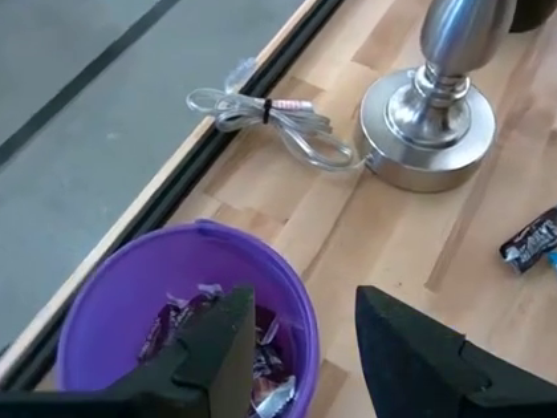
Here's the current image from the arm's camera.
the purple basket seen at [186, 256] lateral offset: left by 6.6 cm
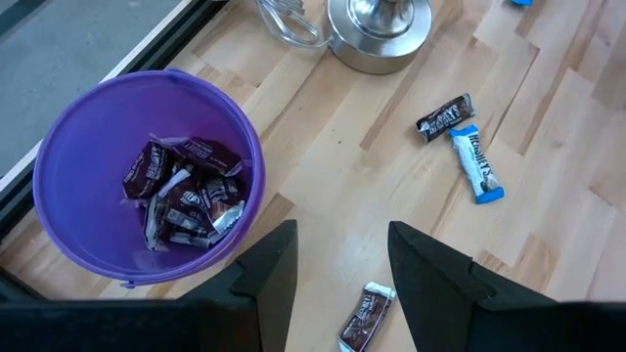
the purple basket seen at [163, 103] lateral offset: left by 13.5 cm
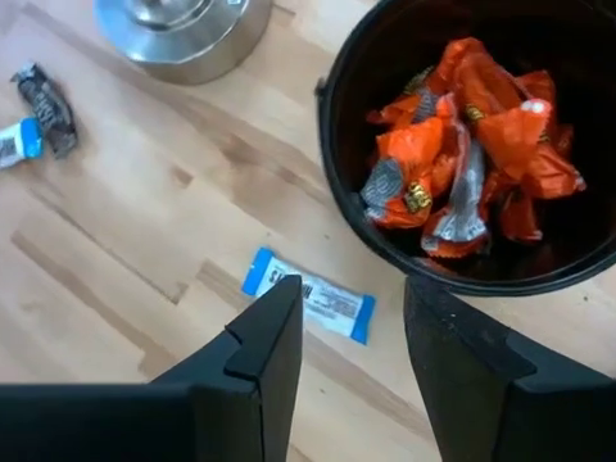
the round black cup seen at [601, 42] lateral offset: right by 11.7 cm
